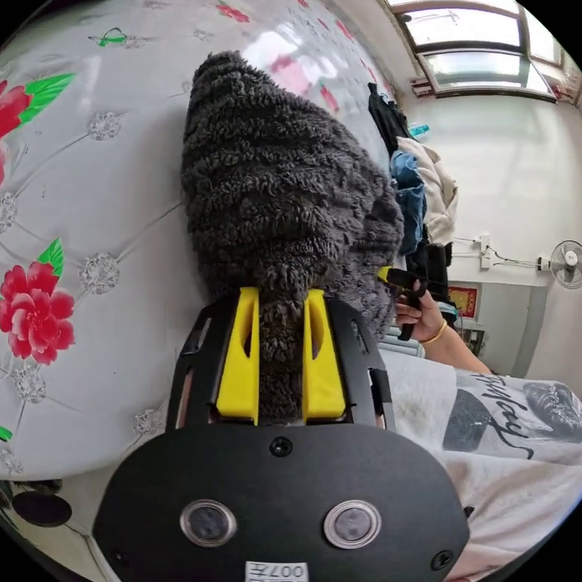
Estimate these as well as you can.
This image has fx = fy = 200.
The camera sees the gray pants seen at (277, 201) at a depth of 9.5 centimeters.
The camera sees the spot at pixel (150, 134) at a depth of 9.7 centimeters.
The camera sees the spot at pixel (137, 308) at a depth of 10.9 centimeters.
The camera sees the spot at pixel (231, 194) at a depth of 9.7 centimeters.
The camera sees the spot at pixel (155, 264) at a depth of 11.7 centimeters.
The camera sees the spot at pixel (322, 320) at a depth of 9.6 centimeters.
